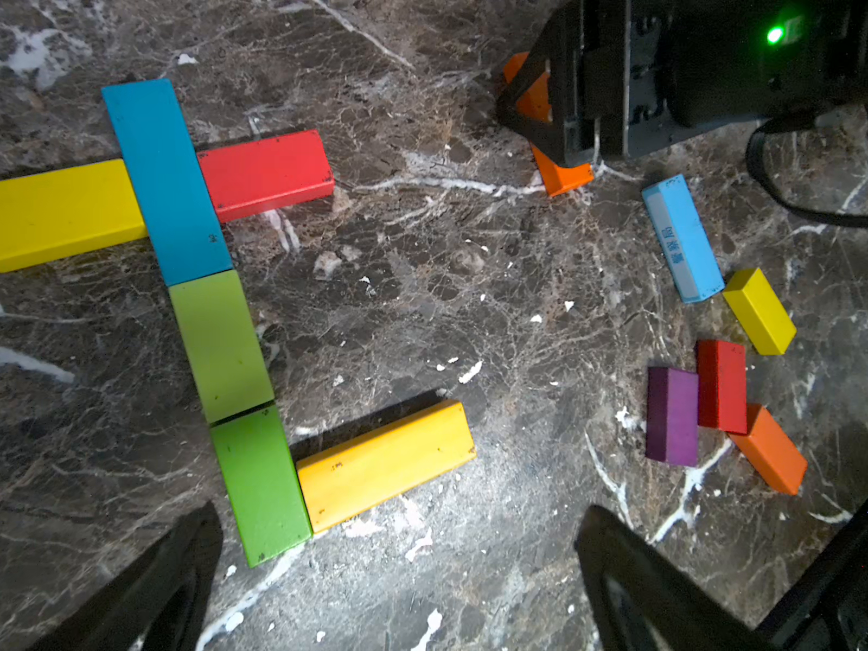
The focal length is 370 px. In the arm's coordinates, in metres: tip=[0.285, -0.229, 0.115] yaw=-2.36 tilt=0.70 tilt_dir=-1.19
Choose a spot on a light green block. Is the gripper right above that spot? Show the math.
Light green block: at (221, 343)
Going straight down, the gripper lands at: (337, 457)
Error right in the image ≈ -0.053 m
Error up in the image ≈ 0.050 m
Image right, in the arm's axes = (cos(yaw), sin(yaw)) = (cos(-2.36), sin(-2.36)) = (-0.710, -0.704)
Image up, in the arm's axes = (-sin(yaw), cos(yaw)) = (0.704, -0.710)
Move = error right · image right + error up · image up = -0.053 · (-0.710, -0.704) + 0.050 · (0.704, -0.710) = (0.073, 0.002) m
New position = tip + move = (0.285, -0.229) + (0.073, 0.002) = (0.358, -0.227) m
Distance to move = √(0.073² + 0.002²) = 0.073 m
Lined up (within 0.02 m)? 0.073 ≥ 0.02, so no
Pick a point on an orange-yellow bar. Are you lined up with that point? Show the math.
Orange-yellow bar: at (385, 465)
Going straight down, the gripper lands at: (337, 457)
Error right in the image ≈ 0.024 m
Error up in the image ≈ -0.004 m
Image right, in the arm's axes = (cos(yaw), sin(yaw)) = (cos(-2.36), sin(-2.36)) = (-0.710, -0.704)
Image up, in the arm's axes = (-sin(yaw), cos(yaw)) = (0.704, -0.710)
Move = error right · image right + error up · image up = 0.024 · (-0.710, -0.704) + (-0.004) · (0.704, -0.710) = (-0.020, -0.014) m
New position = tip + move = (0.285, -0.229) + (-0.020, -0.014) = (0.265, -0.243) m
Distance to move = √((-0.020)² + (-0.014)²) = 0.024 m
Lined up (within 0.02 m)? 0.024 ≥ 0.02, so no
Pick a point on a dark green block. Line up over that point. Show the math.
Dark green block: at (263, 484)
Going straight down, the gripper lands at: (337, 457)
Error right in the image ≈ -0.032 m
Error up in the image ≈ -0.009 m
Image right, in the arm's axes = (cos(yaw), sin(yaw)) = (cos(-2.36), sin(-2.36)) = (-0.710, -0.704)
Image up, in the arm's axes = (-sin(yaw), cos(yaw)) = (0.704, -0.710)
Move = error right · image right + error up · image up = -0.032 · (-0.710, -0.704) + (-0.009) · (0.704, -0.710) = (0.016, 0.029) m
New position = tip + move = (0.285, -0.229) + (0.016, 0.029) = (0.301, -0.200) m
Distance to move = √(0.016² + 0.029²) = 0.033 m
Already lined up (within 0.02 m)? 0.033 ≥ 0.02, so no
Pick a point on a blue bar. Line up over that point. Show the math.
Blue bar: at (166, 180)
Going straight down, the gripper lands at: (337, 457)
Error right in the image ≈ -0.081 m
Error up in the image ≈ 0.118 m
Image right, in the arm's axes = (cos(yaw), sin(yaw)) = (cos(-2.36), sin(-2.36)) = (-0.710, -0.704)
Image up, in the arm's axes = (-sin(yaw), cos(yaw)) = (0.704, -0.710)
Move = error right · image right + error up · image up = -0.081 · (-0.710, -0.704) + 0.118 · (0.704, -0.710) = (0.141, -0.027) m
New position = tip + move = (0.285, -0.229) + (0.141, -0.027) = (0.426, -0.256) m
Distance to move = √(0.141² + (-0.027)²) = 0.144 m
Already lined up (within 0.02 m)? 0.144 ≥ 0.02, so no
